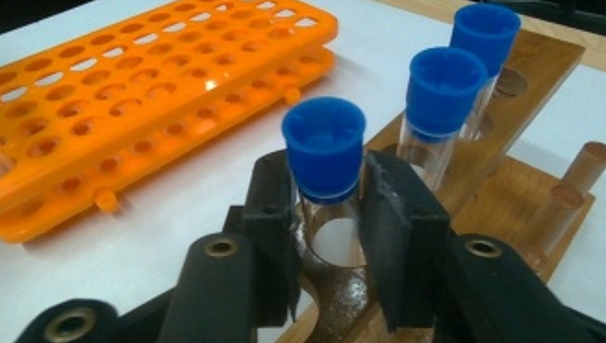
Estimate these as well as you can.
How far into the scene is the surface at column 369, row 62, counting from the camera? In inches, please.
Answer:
Around 12.8 in.
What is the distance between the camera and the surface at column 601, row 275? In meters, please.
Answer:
Around 0.189 m.
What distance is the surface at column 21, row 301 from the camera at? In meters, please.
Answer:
Around 0.193 m.
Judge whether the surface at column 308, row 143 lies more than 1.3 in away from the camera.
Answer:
Yes.
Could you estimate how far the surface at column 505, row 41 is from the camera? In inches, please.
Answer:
Around 4.0 in.
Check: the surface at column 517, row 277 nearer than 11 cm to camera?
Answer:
Yes.
